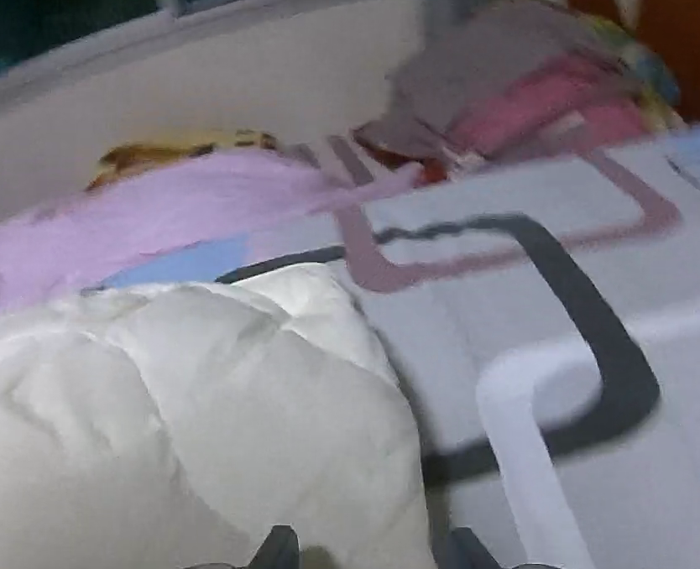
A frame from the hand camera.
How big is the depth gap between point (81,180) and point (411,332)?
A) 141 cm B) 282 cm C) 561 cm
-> A) 141 cm
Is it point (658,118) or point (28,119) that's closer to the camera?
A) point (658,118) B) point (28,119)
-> A) point (658,118)
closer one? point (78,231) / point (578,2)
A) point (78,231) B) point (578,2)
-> A) point (78,231)
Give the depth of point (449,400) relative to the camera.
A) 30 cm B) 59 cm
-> A) 30 cm
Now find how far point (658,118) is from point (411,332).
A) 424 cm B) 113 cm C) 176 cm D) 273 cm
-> B) 113 cm
